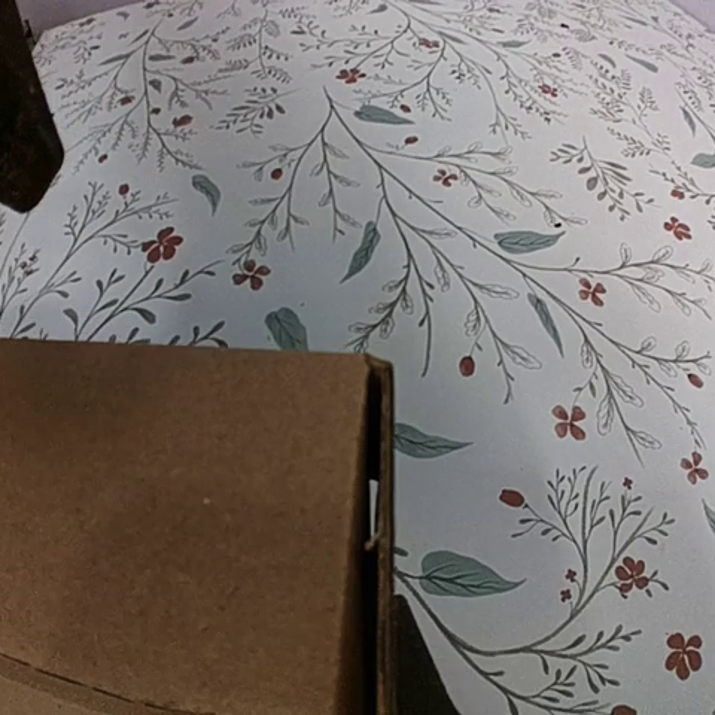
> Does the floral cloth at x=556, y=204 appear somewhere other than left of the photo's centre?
yes
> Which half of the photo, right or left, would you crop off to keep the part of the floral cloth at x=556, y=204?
left
